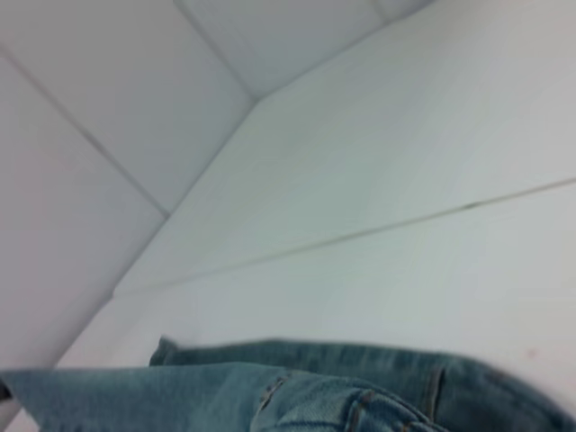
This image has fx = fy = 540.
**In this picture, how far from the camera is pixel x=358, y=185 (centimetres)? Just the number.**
61.3

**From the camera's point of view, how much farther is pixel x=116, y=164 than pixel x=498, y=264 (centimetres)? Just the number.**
63.0

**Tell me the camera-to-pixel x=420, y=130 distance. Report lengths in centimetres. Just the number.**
61.1

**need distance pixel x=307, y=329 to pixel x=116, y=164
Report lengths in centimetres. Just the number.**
66.1

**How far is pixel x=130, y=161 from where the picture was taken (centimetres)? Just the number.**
102.4

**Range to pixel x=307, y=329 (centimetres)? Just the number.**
47.1

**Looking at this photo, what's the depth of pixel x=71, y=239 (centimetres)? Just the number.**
93.5

